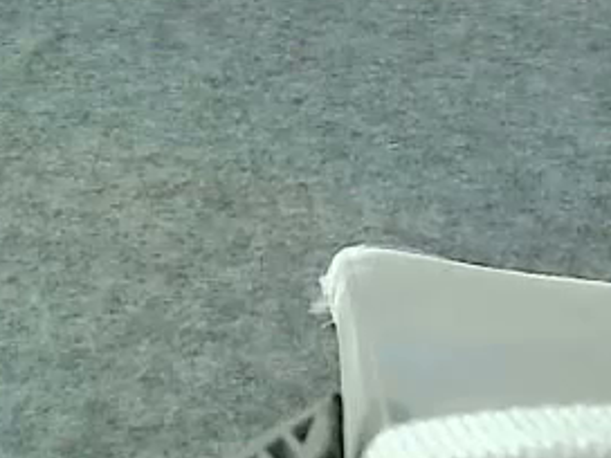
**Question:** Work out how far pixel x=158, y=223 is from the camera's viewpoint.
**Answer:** ~15.0 inches

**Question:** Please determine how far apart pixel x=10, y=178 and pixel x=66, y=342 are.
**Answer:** ~3.5 inches

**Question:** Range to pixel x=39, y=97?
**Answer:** ~17.3 inches

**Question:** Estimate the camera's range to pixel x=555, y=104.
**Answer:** ~16.7 inches

